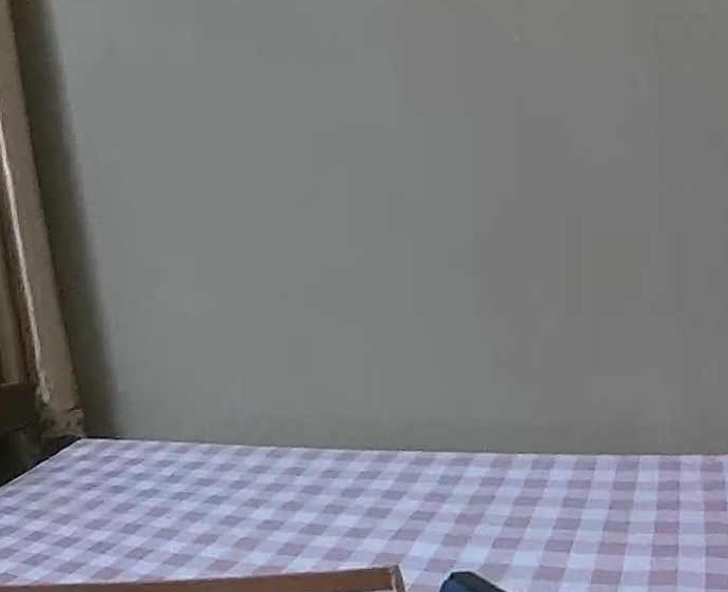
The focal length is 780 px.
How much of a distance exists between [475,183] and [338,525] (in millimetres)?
264

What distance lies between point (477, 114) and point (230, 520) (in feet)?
1.092

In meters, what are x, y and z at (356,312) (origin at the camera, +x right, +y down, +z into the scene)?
(-0.006, 0.013, 0.623)

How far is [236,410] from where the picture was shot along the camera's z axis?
0.681m

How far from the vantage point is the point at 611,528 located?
412 millimetres

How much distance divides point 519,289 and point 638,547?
0.751 ft

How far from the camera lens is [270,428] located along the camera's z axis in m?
0.670

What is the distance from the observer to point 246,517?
0.481 meters

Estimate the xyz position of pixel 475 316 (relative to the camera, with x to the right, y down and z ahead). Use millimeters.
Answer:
(84, 14, 585)

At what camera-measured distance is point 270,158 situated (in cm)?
63.3

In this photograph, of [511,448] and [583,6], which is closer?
[583,6]

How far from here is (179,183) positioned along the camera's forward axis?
0.671 meters

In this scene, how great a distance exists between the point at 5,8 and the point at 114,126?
0.555ft

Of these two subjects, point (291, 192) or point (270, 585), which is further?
point (291, 192)

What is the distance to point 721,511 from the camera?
0.411 metres

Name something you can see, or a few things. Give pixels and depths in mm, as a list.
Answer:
- checked tablecloth (520, 510): 452 mm

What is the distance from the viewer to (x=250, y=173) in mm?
644

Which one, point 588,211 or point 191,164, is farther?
point 191,164
